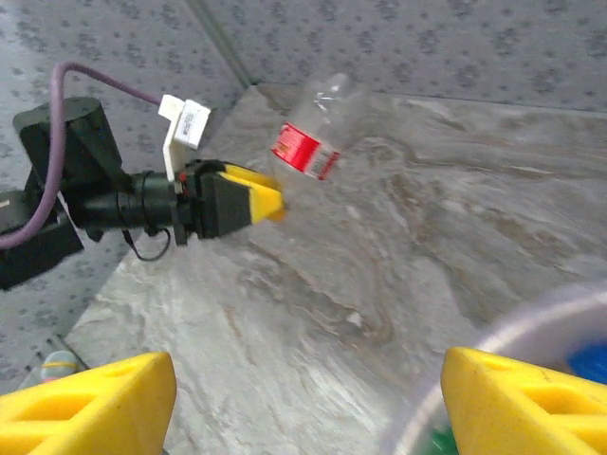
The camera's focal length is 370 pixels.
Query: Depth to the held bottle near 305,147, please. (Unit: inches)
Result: Estimated at 13.4 in.
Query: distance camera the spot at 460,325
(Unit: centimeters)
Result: Looks like 46.0 cm.
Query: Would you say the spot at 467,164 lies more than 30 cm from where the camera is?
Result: yep
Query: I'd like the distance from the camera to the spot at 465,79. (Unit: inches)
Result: Roughly 24.3 in.
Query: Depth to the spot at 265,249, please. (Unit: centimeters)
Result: Around 64.5 cm.
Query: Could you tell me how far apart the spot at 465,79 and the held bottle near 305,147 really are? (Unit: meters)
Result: Estimated: 0.425 m.
